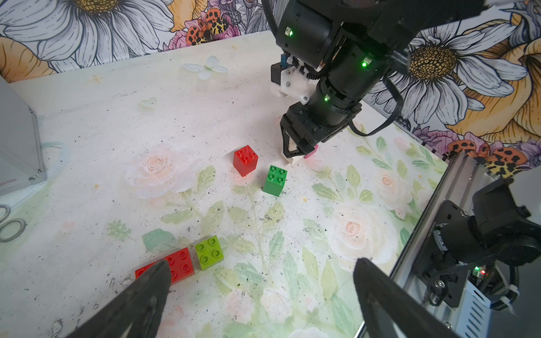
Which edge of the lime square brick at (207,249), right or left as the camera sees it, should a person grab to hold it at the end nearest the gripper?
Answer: Right
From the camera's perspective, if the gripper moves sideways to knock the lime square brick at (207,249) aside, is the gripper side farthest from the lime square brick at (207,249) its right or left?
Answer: Right
